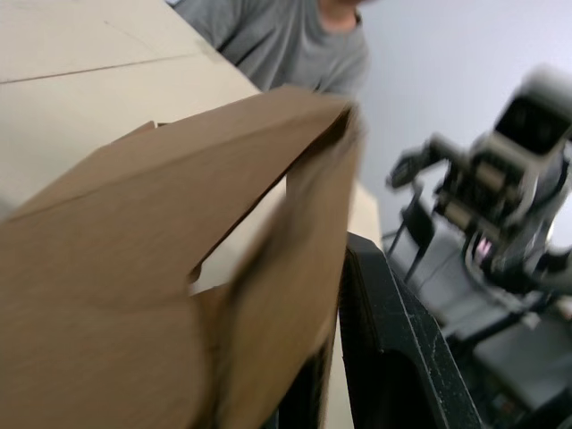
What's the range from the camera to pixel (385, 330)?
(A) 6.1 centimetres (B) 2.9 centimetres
A
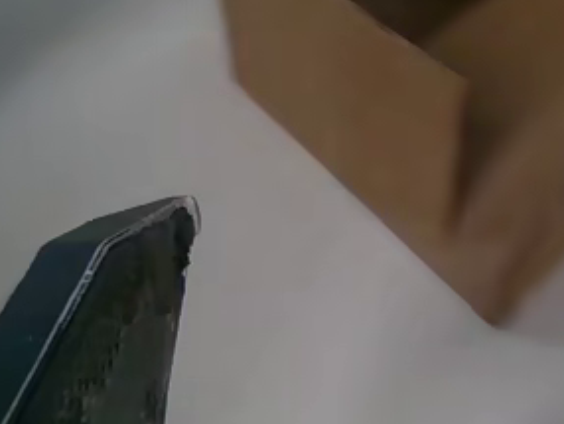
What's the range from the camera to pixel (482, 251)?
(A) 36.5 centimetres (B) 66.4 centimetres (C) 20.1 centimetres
C
